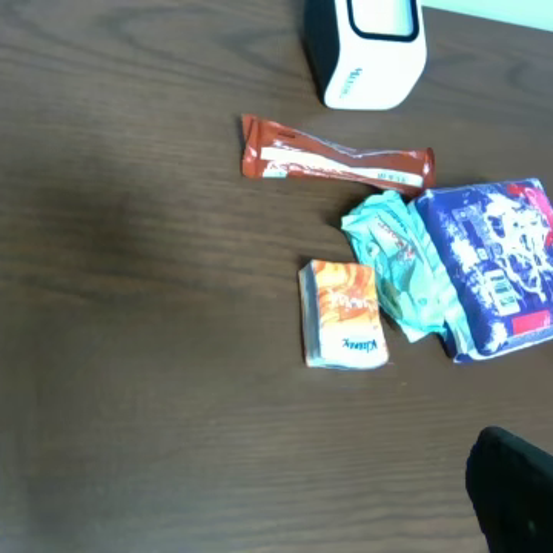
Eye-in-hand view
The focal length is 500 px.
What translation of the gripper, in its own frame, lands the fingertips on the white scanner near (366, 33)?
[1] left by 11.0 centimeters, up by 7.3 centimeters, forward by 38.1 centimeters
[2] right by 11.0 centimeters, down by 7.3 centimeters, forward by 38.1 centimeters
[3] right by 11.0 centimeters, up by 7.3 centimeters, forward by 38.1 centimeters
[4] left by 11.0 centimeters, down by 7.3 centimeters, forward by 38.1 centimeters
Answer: 3
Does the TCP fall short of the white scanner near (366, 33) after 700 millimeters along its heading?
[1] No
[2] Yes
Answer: 1
